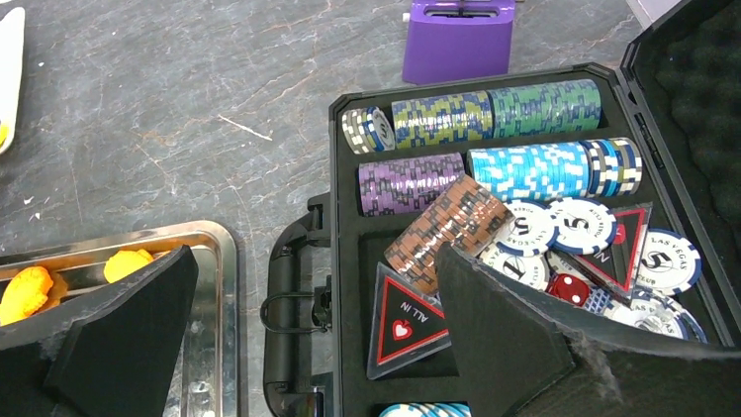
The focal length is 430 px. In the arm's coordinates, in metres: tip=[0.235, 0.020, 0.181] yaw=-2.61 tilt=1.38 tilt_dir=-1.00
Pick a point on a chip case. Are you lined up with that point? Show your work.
Chip case: pixel (496, 217)
Where the gripper would land if lowered straight down: (357, 329)
Error right in the image ≈ 0.083 m
Error up in the image ≈ 0.049 m
Image right, in the arm's axes = (cos(yaw), sin(yaw)) = (cos(-2.61), sin(-2.61)) = (-0.862, -0.507)
Image up, in the arm's axes = (-sin(yaw), cos(yaw)) = (0.507, -0.862)
Move = error right · image right + error up · image up = 0.083 · (-0.862, -0.507) + 0.049 · (0.507, -0.862) = (-0.047, -0.084) m
Goal = tip + move = (0.235, 0.020) + (-0.047, -0.084) = (0.188, -0.064) m
Length of the move = √((-0.047)² + (-0.084)²) = 0.096 m
Lined up (within 0.02 m)? 0.096 ≥ 0.02, so no
